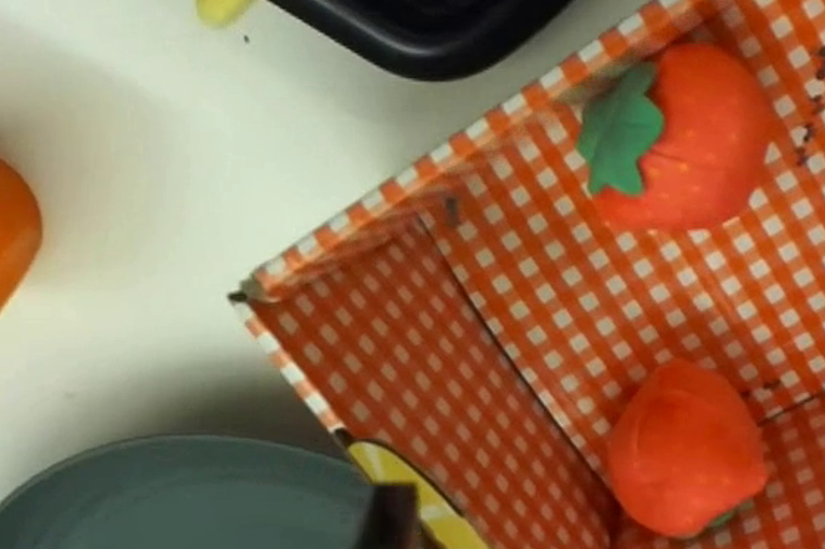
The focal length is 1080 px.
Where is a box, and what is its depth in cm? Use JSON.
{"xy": [469, 318], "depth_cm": 36.8}
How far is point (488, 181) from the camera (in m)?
0.359
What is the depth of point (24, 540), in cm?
42.4
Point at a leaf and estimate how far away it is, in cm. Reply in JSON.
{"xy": [619, 131], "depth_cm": 30.2}
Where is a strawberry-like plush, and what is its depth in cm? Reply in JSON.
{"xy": [678, 131], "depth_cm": 29.6}
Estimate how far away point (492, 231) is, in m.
0.364
